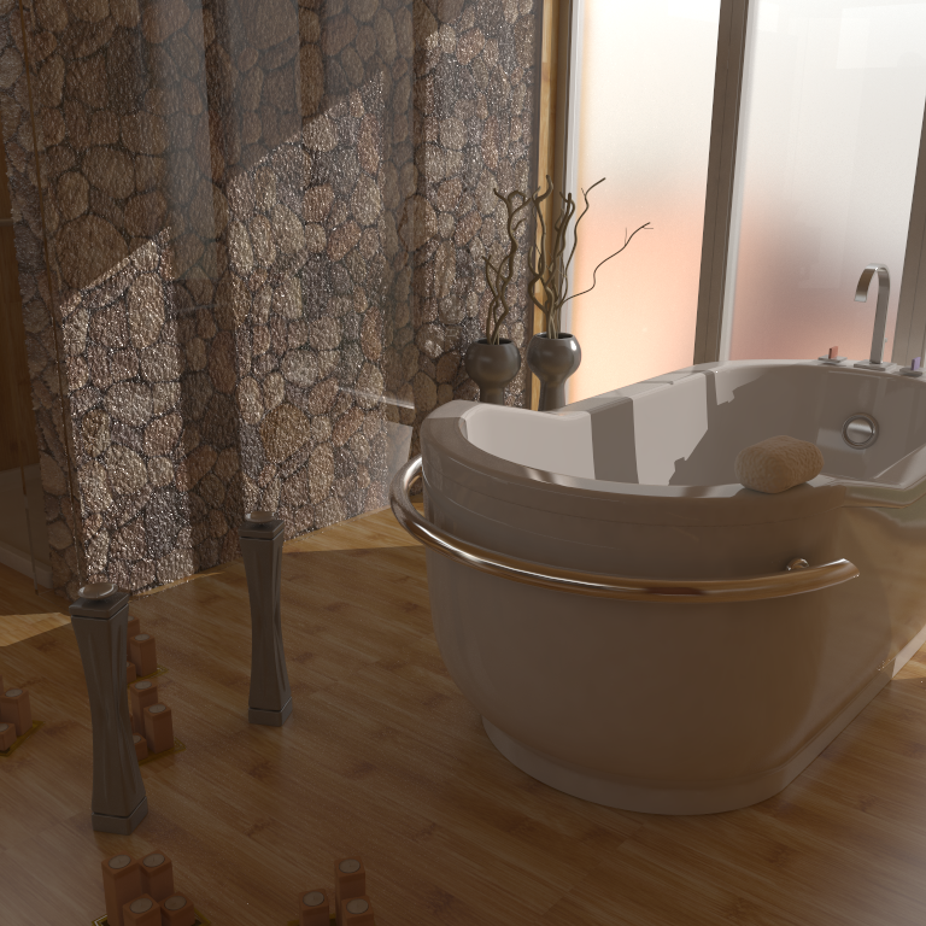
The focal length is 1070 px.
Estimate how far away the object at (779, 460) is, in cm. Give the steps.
Endpoints: (739, 481), (818, 448)
Actual size ~ 14.3 cm
Size in pixels = sqrt((818 - 739)**2 + (481 - 448)**2) = 86 px
Depth = focal length * actual size / size in pixels = 1070 * 14.3 / 86 = 177.9 cm
